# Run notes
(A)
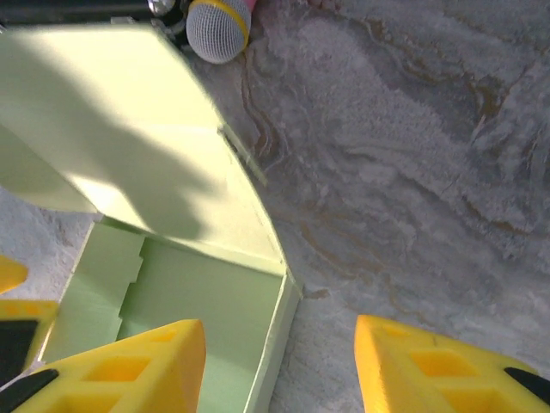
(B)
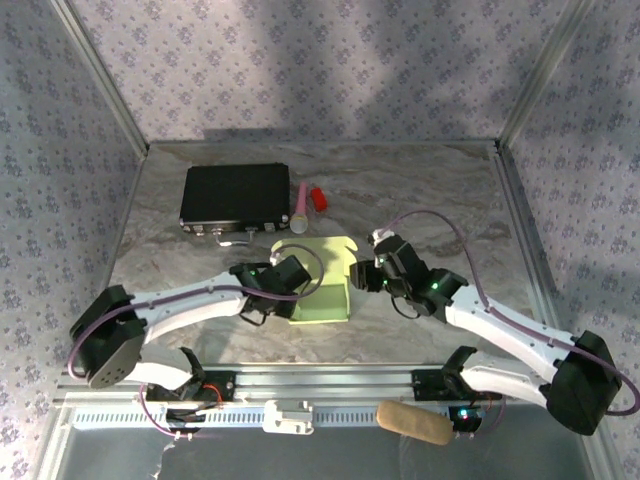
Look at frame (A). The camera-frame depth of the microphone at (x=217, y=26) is 25.8 cm.
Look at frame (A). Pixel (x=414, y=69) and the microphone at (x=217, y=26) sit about 15.2 cm from each other.
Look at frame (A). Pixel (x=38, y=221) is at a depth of 32.1 cm.
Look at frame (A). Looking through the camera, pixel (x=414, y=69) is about 24.2 cm away.
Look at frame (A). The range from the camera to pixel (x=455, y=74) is 23.1 cm.
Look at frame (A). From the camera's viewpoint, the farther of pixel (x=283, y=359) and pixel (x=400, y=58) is pixel (x=400, y=58).
